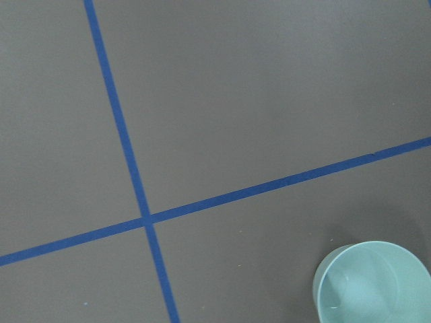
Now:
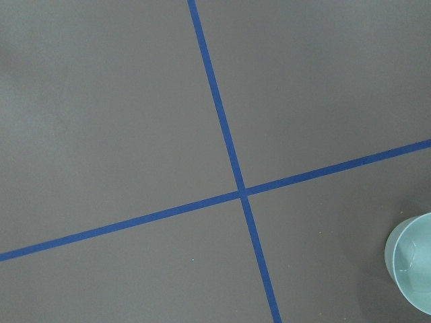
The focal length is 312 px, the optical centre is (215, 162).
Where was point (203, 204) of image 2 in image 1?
[99, 235]
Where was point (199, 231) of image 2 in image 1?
[94, 268]
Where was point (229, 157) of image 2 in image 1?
[132, 176]
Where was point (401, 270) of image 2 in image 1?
[331, 307]
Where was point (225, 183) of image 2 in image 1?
[126, 209]
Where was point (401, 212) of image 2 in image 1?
[332, 239]
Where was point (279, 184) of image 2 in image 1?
[191, 208]
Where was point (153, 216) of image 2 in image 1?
[36, 250]
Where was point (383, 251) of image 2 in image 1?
[311, 285]
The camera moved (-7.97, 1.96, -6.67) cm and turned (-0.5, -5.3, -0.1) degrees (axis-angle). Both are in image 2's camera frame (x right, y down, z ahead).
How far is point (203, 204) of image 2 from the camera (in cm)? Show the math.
In image 1: (99, 235)
Lens distortion: small
With the camera's turn undone = (99, 235) rotated by (0.5, 5.3, 0.1) degrees = (131, 230)
Disparity in x = 131 − 203 = -72 px
Pixels from centre = 131 − 215 = -84 px
Depth = (focal length × move right − pixels from centre × move ahead) / disparity = (312 × (-7.97) − (-84) × (-6.67)) / (-72) = (-2486.64 − 560.28) / (-72) = -3046.92 / (-72) = 42.3 cm
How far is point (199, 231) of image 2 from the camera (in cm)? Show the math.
In image 1: (94, 268)
Lens distortion: small
With the camera's turn undone = (94, 268) rotated by (0.5, 5.3, 0.1) degrees = (126, 262)
Disparity in x = 126 − 199 = -73 px
Pixels from centre = 126 − 215 = -89 px
Depth = (focal length × move right − pixels from centre × move ahead) / disparity = (312 × (-7.97) − (-89) × (-6.67)) / (-73) = (-2486.64 − 593.63) / (-73) = -3080.27 / (-73) = 42.2 cm
